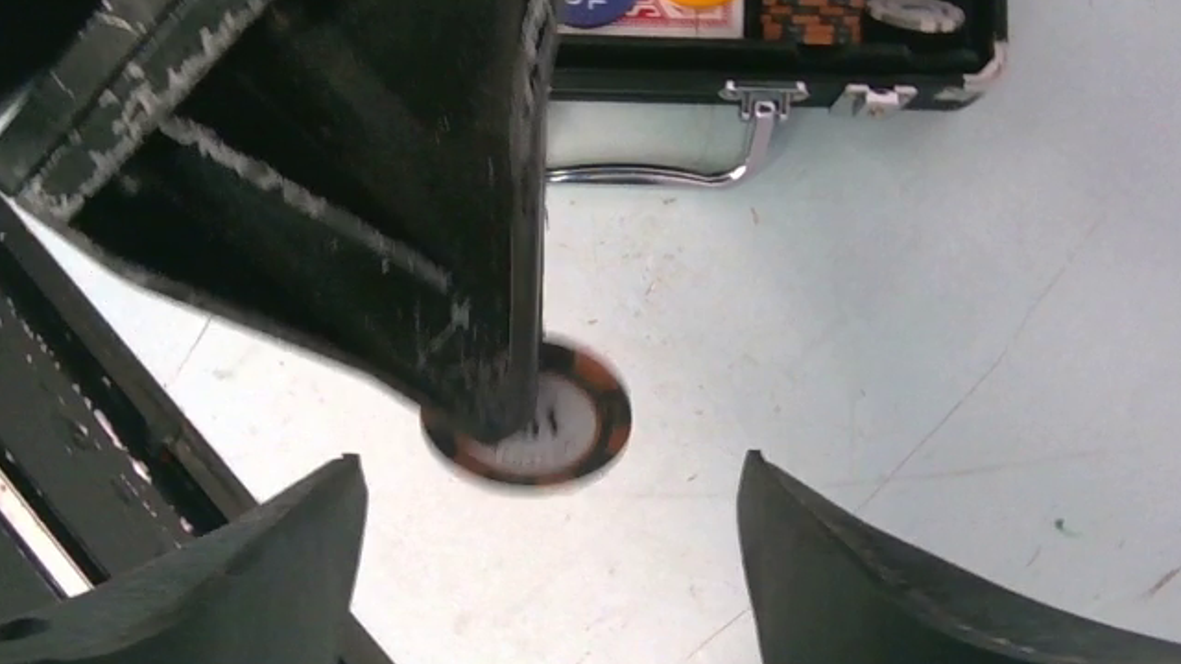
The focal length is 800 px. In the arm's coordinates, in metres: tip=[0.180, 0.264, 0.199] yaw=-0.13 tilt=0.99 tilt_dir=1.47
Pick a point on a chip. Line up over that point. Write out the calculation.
Chip: at (818, 21)
Where the gripper would land: (565, 473)
Error right in the picture ≈ 0.099 m
Error up in the picture ≈ 0.175 m
Picture right, in the arm's axes = (cos(yaw), sin(yaw)) = (cos(-0.13), sin(-0.13)) = (0.992, -0.130)
Picture up, in the arm's axes = (-sin(yaw), cos(yaw)) = (0.130, 0.992)
Move = error right × picture right + error up × picture up = 0.099 × (0.992, -0.130) + 0.175 × (0.130, 0.992) = (0.121, 0.161) m
Goal = tip + move = (0.180, 0.264) + (0.121, 0.161) = (0.301, 0.425) m
Length of the move = √(0.121² + 0.161²) = 0.201 m
Lined up to begin with (within 0.02 m)? 0.201 ≥ 0.02, so no
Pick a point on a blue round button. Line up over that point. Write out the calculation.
Blue round button: at (600, 0)
Where the gripper would land: (565, 473)
Error right in the picture ≈ 0.014 m
Error up in the picture ≈ 0.191 m
Picture right, in the arm's axes = (cos(yaw), sin(yaw)) = (cos(-0.13), sin(-0.13)) = (0.992, -0.130)
Picture up, in the arm's axes = (-sin(yaw), cos(yaw)) = (0.130, 0.992)
Move = error right × picture right + error up × picture up = 0.014 × (0.992, -0.130) + 0.191 × (0.130, 0.992) = (0.039, 0.188) m
Goal = tip + move = (0.180, 0.264) + (0.039, 0.188) = (0.219, 0.452) m
Length of the move = √(0.039² + 0.188²) = 0.192 m
Lined up to begin with (within 0.02 m)? 0.192 ≥ 0.02, so no
